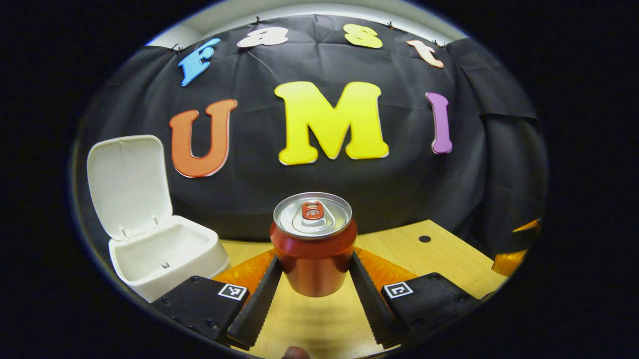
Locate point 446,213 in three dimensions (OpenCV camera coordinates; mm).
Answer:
(618, 161, 579)

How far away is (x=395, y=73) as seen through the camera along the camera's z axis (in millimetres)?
397

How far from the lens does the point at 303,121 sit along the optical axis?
43.9 centimetres

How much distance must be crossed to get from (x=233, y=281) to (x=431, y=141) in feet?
2.211

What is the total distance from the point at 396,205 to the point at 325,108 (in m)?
0.453

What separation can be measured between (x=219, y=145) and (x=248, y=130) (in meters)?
0.114

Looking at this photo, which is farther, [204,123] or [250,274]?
[204,123]

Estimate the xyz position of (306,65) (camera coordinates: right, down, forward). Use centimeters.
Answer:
(-4.2, -46.9, 40.7)

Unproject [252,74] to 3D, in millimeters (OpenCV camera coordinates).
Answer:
(-232, -439, 397)

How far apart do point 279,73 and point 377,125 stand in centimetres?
38.6

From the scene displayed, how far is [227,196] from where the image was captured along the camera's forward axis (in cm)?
46.6

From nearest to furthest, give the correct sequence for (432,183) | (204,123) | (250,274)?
(250,274) < (204,123) < (432,183)

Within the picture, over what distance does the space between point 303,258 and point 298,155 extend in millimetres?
402

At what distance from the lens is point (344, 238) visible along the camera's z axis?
0.091m

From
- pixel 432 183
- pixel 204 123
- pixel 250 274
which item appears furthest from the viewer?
pixel 432 183

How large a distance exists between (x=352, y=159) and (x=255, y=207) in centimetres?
35.2

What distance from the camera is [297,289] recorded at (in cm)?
11.8

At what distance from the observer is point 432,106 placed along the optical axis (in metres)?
0.434

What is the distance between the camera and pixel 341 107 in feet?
1.440

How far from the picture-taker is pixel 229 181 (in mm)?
457

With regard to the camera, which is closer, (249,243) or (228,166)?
(228,166)

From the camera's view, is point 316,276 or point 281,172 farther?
point 281,172

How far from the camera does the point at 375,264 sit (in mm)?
101
